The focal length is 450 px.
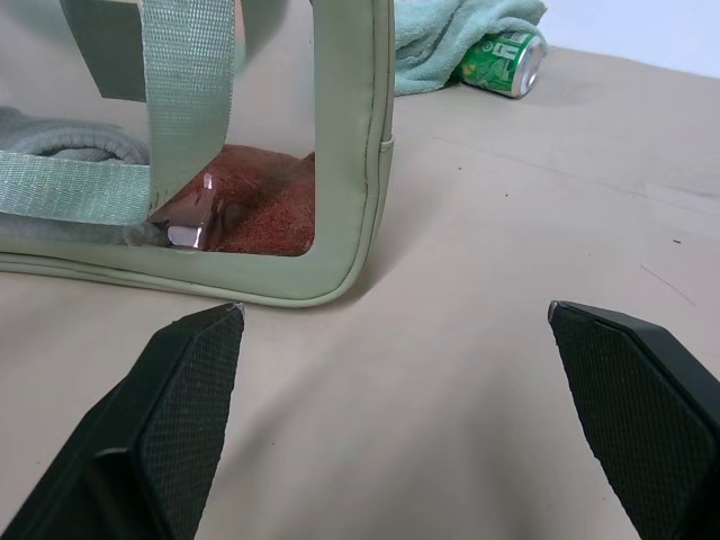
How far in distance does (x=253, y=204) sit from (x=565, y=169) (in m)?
0.235

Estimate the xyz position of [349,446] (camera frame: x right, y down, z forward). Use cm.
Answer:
(-0.2, 6.0, 15.2)

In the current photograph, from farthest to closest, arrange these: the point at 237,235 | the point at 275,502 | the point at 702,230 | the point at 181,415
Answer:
the point at 702,230, the point at 237,235, the point at 275,502, the point at 181,415

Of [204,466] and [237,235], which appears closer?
[204,466]

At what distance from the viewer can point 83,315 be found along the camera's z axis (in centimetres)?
18.7

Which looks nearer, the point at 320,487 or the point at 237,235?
the point at 320,487

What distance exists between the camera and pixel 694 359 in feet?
0.226

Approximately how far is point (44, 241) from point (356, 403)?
0.487 ft

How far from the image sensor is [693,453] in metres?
0.060

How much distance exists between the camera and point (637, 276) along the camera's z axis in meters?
0.228

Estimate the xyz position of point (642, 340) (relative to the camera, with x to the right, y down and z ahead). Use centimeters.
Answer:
(4.8, 1.2, 7.3)

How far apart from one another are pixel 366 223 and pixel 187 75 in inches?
3.15

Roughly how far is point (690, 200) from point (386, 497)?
0.292 metres

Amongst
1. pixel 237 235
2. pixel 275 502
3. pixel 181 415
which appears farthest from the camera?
pixel 237 235

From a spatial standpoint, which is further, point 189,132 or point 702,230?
point 702,230

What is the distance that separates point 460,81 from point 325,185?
1.120ft

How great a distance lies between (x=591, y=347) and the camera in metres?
0.086

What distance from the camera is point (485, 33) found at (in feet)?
1.335

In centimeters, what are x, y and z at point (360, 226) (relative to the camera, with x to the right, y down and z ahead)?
(0.2, -1.7, 17.5)

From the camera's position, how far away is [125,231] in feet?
0.602

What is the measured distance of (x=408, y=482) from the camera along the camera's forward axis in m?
0.143

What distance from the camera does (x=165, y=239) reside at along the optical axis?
188 millimetres

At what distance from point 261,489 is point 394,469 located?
43 millimetres
